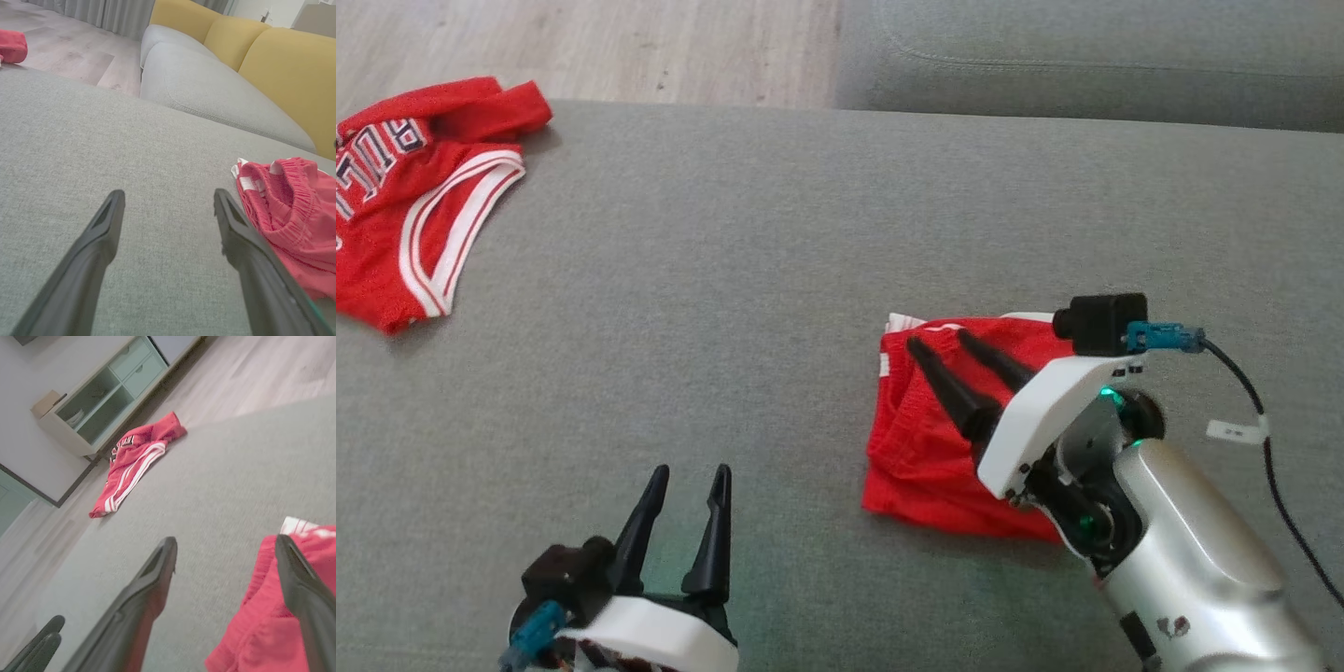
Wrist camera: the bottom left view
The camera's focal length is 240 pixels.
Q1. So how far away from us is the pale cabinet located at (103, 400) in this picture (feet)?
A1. 6.8 feet

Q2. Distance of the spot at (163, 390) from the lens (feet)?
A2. 8.5 feet

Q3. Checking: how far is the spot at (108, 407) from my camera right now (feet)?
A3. 7.2 feet

